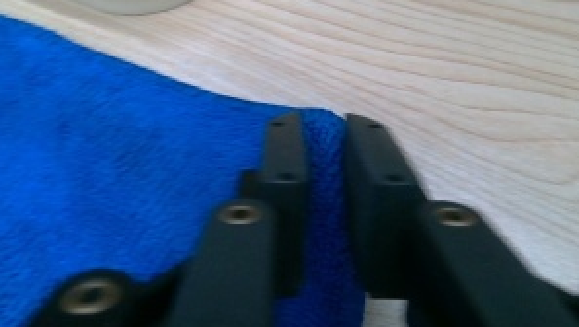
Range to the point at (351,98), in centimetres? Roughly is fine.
13
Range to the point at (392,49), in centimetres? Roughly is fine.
13
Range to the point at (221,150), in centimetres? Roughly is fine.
10
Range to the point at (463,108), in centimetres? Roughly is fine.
12
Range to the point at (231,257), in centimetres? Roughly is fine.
6
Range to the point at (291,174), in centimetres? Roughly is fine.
8
